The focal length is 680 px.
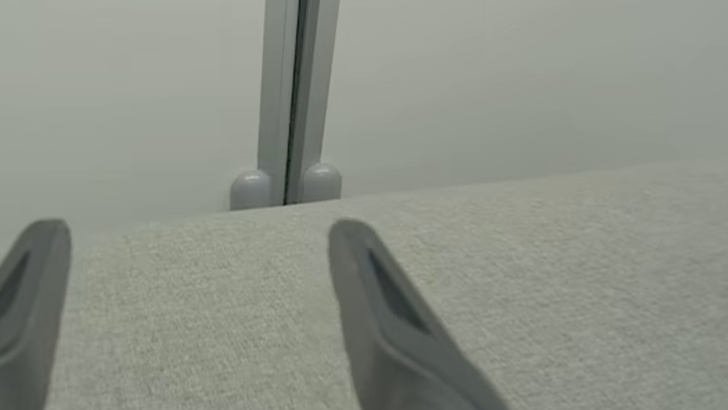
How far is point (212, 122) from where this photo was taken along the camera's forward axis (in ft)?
1.877

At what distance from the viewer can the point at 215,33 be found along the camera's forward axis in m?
0.536

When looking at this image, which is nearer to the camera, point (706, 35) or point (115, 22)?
point (115, 22)

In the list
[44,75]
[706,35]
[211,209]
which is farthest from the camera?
[706,35]

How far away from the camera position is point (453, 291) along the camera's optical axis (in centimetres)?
26.7

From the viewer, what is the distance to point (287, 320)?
23.9 centimetres

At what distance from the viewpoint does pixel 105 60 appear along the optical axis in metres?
0.507

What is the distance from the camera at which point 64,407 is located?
0.615 feet

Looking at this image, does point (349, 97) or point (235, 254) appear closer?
point (235, 254)

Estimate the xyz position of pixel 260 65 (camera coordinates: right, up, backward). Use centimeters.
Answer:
(-8.6, 11.7, -56.8)

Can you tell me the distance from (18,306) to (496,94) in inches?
25.10

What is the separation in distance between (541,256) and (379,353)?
230 mm

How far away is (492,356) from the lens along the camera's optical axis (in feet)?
0.767

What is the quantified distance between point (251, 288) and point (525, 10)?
483mm

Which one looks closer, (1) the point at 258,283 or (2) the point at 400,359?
(2) the point at 400,359

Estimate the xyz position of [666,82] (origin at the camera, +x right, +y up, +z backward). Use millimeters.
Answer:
(302, 125, -763)

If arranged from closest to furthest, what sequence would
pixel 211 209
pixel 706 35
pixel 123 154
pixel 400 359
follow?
1. pixel 400 359
2. pixel 123 154
3. pixel 211 209
4. pixel 706 35

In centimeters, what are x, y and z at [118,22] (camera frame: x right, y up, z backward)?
(-18.8, 14.1, -49.8)

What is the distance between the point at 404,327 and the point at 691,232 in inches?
11.47

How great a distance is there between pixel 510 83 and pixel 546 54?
0.138 ft

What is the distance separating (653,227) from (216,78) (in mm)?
351

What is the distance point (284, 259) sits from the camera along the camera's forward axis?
0.279 metres

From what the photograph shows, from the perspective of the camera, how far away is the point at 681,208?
1.195ft
